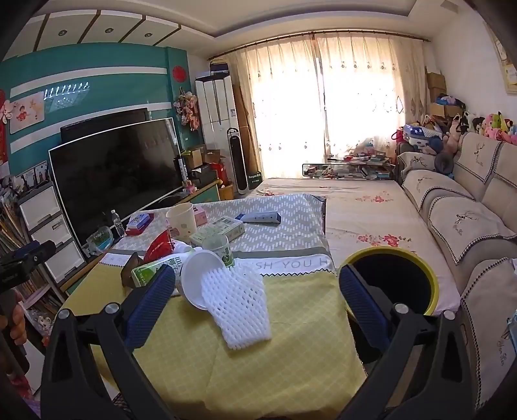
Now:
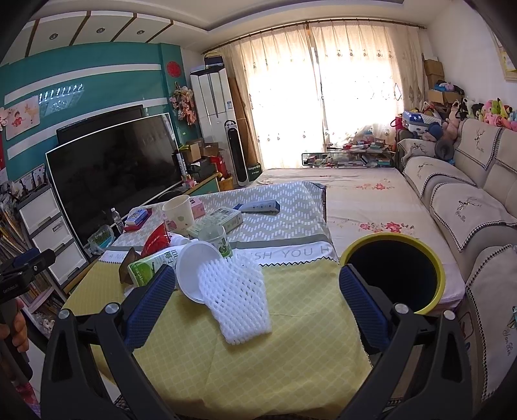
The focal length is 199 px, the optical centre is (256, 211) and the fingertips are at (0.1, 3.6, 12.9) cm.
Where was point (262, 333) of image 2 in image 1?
[262, 339]
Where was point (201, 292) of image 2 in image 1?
[204, 299]
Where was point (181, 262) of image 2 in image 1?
[185, 270]
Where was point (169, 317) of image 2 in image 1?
[171, 321]
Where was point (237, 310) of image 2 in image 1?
[238, 317]
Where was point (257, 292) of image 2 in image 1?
[258, 300]
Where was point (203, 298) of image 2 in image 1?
[206, 305]
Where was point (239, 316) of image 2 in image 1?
[241, 323]
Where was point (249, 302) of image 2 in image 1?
[250, 310]
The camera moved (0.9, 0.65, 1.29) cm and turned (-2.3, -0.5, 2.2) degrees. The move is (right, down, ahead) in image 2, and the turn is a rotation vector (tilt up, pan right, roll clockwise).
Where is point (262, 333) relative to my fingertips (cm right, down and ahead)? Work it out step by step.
In image 1: (262, 339)
Lens distortion: too large to triangulate
Estimated depth ≈ 21.2 cm
Right of the camera ≈ 0.7 cm
Down from the camera ≈ 15.0 cm
Offset = (right, down, depth) - fingertips = (0.7, 15.0, 21.2) - (0.1, 3.6, 12.9) = (0.6, 11.4, 8.3) cm
Is that point where the fingertips would close? no
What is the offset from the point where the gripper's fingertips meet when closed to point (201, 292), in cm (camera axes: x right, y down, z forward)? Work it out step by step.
In image 1: (204, 299)
Lens distortion: small
Without the rotation = (204, 299) rotated by (2.3, 0.5, -2.2) degrees = (210, 291)
Shift in x = 210 - 201 = 9 px, too small to triangulate
Estimated depth ≈ 26.5 cm
Right of the camera ≈ -8.0 cm
Down from the camera ≈ 11.8 cm
Offset = (right, down, depth) - fingertips = (-8.0, 11.8, 26.5) - (0.1, 3.6, 12.9) = (-8.1, 8.2, 13.6) cm
Is that point where the fingertips would close? no
